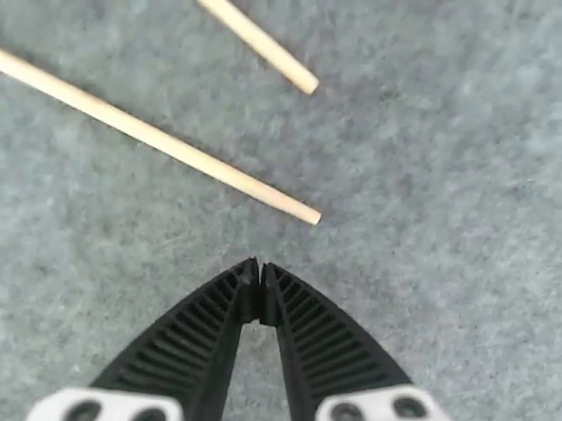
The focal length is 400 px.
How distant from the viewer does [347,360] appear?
8.8 centimetres

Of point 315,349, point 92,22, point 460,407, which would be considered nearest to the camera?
point 315,349

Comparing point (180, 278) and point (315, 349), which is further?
point (180, 278)

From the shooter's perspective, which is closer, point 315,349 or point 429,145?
point 315,349

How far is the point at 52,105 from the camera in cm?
12.2

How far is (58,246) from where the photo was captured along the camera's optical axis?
129 millimetres

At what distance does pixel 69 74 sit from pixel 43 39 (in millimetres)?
12

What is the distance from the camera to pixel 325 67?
0.129 metres

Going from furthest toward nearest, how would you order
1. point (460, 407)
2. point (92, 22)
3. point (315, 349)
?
point (460, 407), point (92, 22), point (315, 349)

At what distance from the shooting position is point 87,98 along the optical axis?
0.393ft

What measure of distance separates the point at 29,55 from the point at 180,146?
0.051 metres

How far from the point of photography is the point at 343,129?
134 millimetres

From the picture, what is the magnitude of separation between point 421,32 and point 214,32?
6.7 cm

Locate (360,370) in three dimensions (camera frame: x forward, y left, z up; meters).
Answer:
(0.085, -0.018, -0.035)

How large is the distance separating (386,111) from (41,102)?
0.357ft

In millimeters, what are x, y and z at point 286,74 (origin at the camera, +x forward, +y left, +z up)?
(127, -3, 42)

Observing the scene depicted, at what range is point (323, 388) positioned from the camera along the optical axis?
8.0 centimetres

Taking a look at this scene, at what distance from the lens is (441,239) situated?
0.475 feet

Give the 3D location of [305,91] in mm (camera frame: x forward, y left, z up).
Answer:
(130, -9, 38)

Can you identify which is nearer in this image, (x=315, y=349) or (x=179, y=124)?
(x=315, y=349)

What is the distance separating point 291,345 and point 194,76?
8.5 centimetres

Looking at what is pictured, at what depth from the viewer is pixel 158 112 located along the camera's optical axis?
12.6 centimetres
